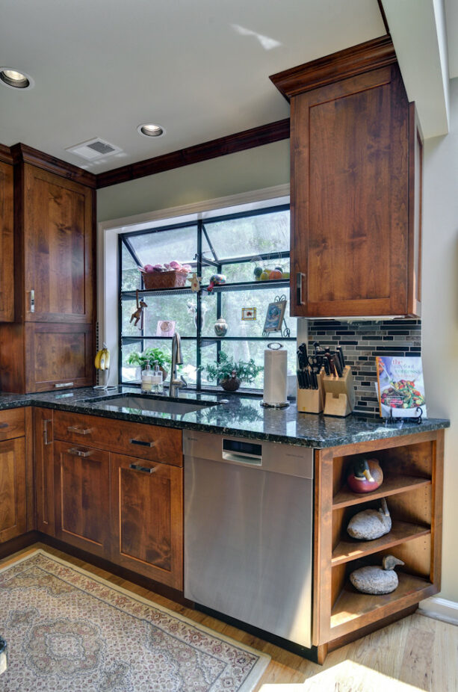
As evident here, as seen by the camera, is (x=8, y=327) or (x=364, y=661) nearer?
(x=364, y=661)

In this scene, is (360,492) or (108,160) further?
(108,160)

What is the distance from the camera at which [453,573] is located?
1.97m

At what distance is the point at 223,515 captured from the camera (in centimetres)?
185

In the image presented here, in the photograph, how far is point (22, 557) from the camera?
2553 millimetres

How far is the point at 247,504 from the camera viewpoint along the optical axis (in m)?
1.78

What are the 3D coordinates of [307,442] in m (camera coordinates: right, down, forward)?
(0.30, 0.37, 1.60)

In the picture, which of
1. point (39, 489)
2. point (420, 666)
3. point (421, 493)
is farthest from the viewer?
point (39, 489)

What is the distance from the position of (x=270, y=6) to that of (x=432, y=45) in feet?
2.05

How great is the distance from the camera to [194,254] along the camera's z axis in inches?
121

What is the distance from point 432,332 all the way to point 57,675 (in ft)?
7.24

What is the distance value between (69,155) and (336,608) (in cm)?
314

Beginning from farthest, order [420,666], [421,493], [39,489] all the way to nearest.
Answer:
[39,489] > [421,493] > [420,666]

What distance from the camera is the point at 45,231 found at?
2.97 m

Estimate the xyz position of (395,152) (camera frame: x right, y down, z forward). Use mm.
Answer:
(719, -833, 1795)

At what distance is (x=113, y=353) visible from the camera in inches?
133

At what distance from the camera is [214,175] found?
8.93ft

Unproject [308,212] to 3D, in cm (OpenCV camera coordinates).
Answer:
(39, -64, 201)

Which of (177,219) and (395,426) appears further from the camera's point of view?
(177,219)

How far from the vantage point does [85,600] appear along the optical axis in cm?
212

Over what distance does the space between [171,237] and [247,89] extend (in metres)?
1.29

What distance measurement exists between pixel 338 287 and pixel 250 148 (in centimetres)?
120

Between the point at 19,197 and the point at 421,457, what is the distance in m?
2.95
